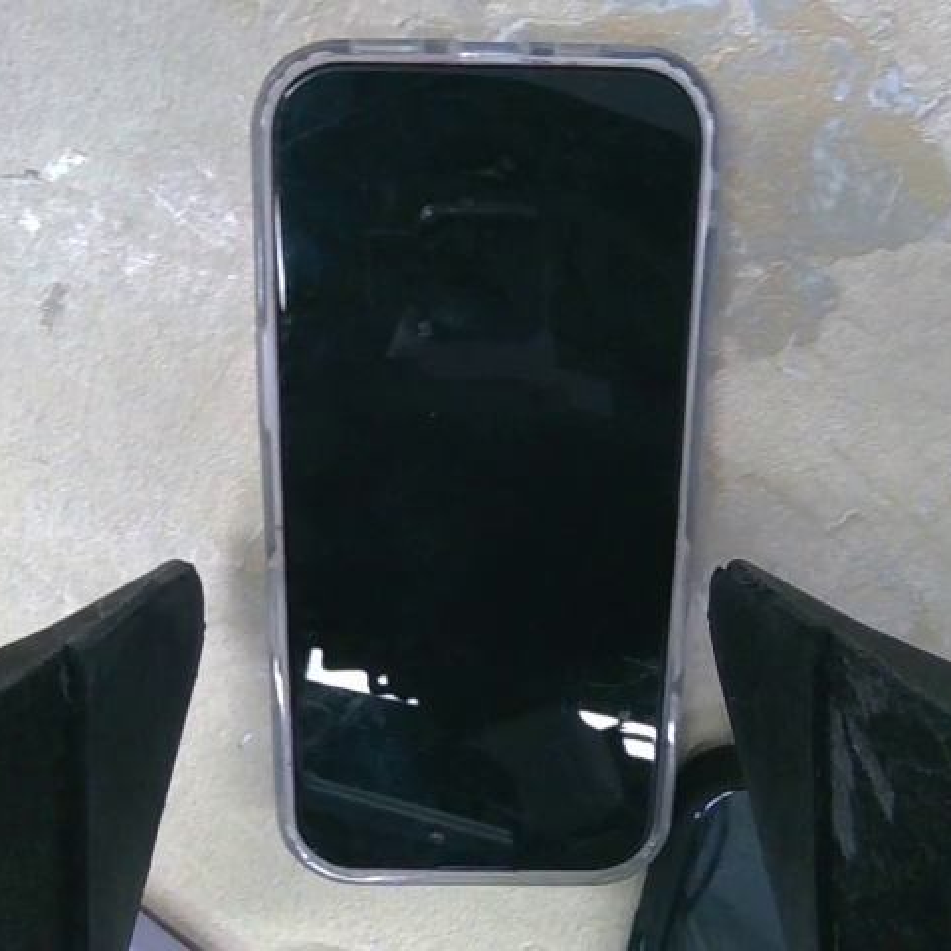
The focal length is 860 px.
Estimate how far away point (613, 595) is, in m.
0.159
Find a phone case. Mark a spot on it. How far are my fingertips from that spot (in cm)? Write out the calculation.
Where the fingertips would meet: at (456, 577), depth ≈ 15.0 cm
Phone case: at (335, 50), depth ≈ 14.1 cm
Forward = object depth - fingertip depth = 14.1 - 15.0 = -0.9 cm
Right of the fingertips ≈ -2.0 cm
Down from the fingertips ≈ -8.8 cm
Distance = √(forward² + right² + down²) = √((-0.9)² + (-2.0)² + (-8.8)²) = 9.1 cm
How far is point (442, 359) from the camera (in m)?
0.147
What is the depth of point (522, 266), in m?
0.143
